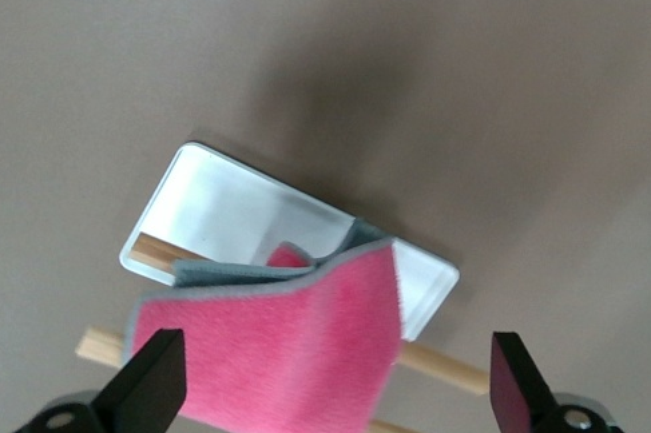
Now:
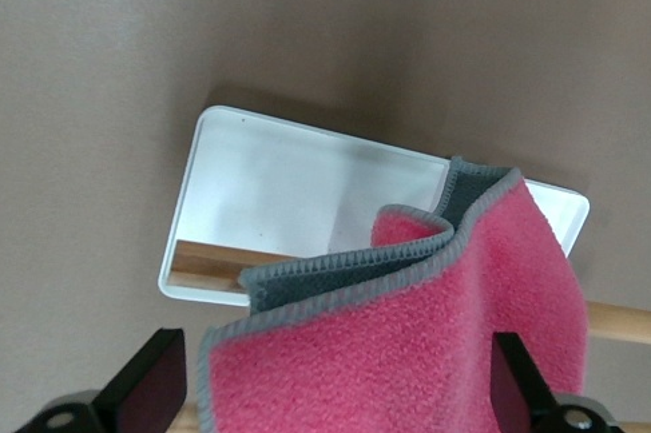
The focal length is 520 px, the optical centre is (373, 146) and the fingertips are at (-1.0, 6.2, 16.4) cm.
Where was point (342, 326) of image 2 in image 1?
[224, 308]
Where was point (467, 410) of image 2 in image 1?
[292, 384]
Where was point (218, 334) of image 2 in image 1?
[148, 295]
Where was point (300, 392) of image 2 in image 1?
[188, 341]
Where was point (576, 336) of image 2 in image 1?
[385, 359]
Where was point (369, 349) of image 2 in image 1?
[237, 326]
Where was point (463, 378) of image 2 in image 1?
[293, 361]
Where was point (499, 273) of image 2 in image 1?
[344, 304]
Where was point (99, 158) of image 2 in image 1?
[102, 159]
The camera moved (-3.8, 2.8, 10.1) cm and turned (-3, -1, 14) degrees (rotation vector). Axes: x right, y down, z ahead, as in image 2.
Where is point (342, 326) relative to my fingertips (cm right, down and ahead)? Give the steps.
Match in image 1: (224, 308)
Lens distortion: small
Without the rotation = (224, 308) rotated by (3, 1, -14) degrees = (275, 308)
Disparity in x = 275 - 342 = -67 px
Pixels from centre = 275 - 373 = -98 px
Depth = (focal length * move right - pixels from centre * move ahead) / disparity = (520 * (-3.8) - (-98) * 10.1) / (-67) = (-1976 - (-989.8)) / (-67) = -986.2 / (-67) = 14.7 cm
Right of the camera = (x - centre x) * depth / focal length = (342 - 373) * 14.7 / 520 = -0.9 cm
Down from the camera = (y - centre y) * depth / focal length = (326 - 146) * 14.7 / 520 = 5.1 cm
Offset = (right, down, depth) - fingertips = (-0.9, 5.1, 14.7) - (-1.0, 6.2, 16.4) = (0.1, -1.1, -1.7) cm
Between the fingers? maybe
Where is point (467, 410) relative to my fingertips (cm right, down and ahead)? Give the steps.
Match in image 1: (292, 384)
Lens distortion: small
Without the rotation = (292, 384) rotated by (3, 1, -14) degrees = (358, 363)
Disparity in x = 358 - 467 = -109 px
Pixels from centre = 358 - 373 = -15 px
Depth = (focal length * move right - pixels from centre * move ahead) / disparity = (520 * (-3.8) - (-15) * 10.1) / (-109) = (-1976 - (-151.5)) / (-109) = -1824.5 / (-109) = 16.7 cm
Right of the camera = (x - centre x) * depth / focal length = (467 - 373) * 16.7 / 520 = 3.0 cm
Down from the camera = (y - centre y) * depth / focal length = (410 - 146) * 16.7 / 520 = 8.5 cm
Offset = (right, down, depth) - fingertips = (3.0, 8.5, 16.7) - (-1.0, 6.2, 16.4) = (4.0, 2.3, 0.3) cm
Between the fingers? no
